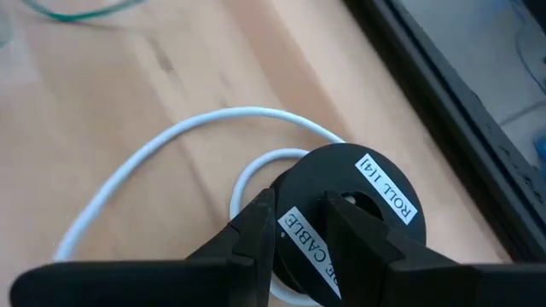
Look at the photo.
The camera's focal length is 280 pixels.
Question: Which lateral side of the black frame rail seen at (503, 182), as seen in the photo, are the fingertips on?
Answer: left

Question: Toward which side of the frame must the small round black spool seen at (325, 171) be moved to get to the black frame rail seen at (503, 182)? Say left or right.
Answer: right

